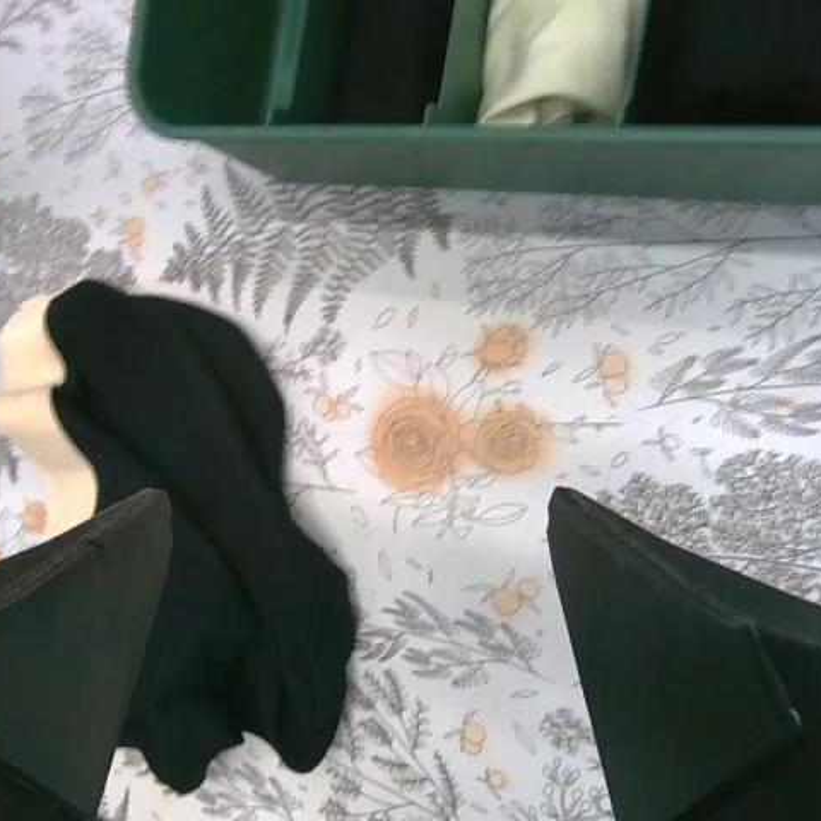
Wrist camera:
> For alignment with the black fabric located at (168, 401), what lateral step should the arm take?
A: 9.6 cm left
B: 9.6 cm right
A
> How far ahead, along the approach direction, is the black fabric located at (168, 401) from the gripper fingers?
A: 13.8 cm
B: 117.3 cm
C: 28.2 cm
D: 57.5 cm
A
